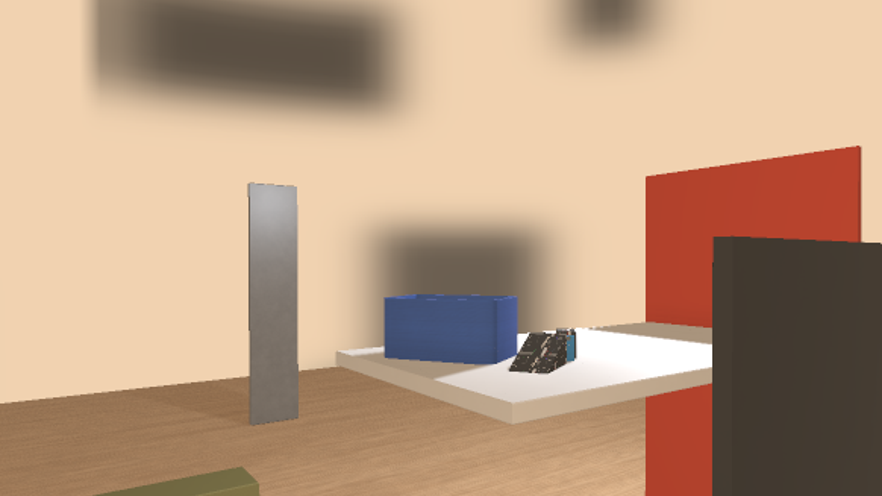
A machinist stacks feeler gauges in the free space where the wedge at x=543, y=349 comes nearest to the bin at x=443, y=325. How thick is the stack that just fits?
4.8 centimeters
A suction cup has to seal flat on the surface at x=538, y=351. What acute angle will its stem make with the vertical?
26°
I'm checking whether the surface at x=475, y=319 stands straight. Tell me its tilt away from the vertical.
0°
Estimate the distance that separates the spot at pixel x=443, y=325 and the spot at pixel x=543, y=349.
19.8 centimeters
